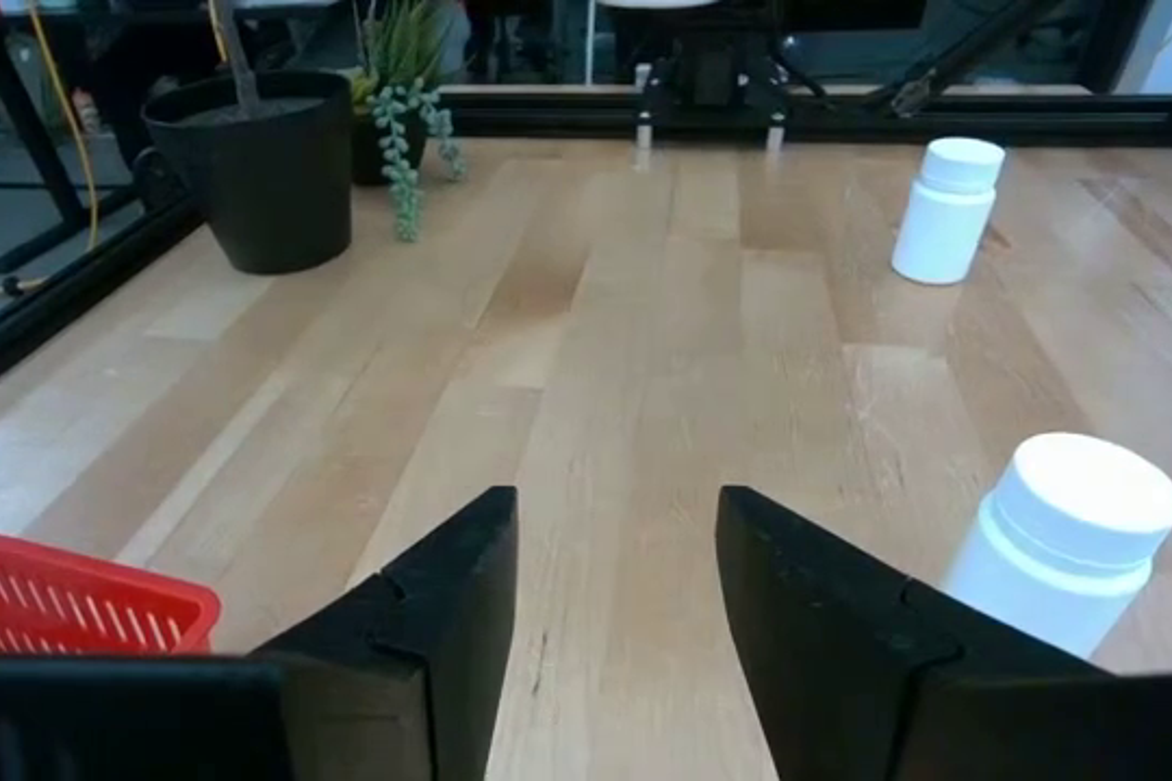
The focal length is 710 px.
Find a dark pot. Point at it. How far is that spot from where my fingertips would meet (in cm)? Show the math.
Where the fingertips would meet: at (599, 521), depth: about 11.0 cm
Dark pot: at (259, 165), depth: about 38.2 cm
Ahead = object depth - fingertip depth = 38.2 - 11.0 = 27.2 cm
Right of the fingertips: about -16.0 cm
Down from the fingertips: about -14.6 cm
Straight-line distance = sqrt(ahead^2 + right^2 + down^2) = sqrt(27.2^2 + (-16.0)^2 + (-14.6)^2) = 34.8 cm
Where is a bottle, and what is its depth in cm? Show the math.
Pixel: (953, 185)
Edge pixels: (928, 282), (968, 140)
Span in pixels = sqrt((968 - 928)^2 + (282 - 140)^2) = 148 px
True span: about 7.4 cm
Depth = focal length * true span / span in pixels = 710 * 7.4 / 148 = 35.5 cm
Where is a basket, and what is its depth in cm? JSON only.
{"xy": [3, 595], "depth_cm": 19.8}
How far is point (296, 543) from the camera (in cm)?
26.1
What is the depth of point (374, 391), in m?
0.333
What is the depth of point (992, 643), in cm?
6.1
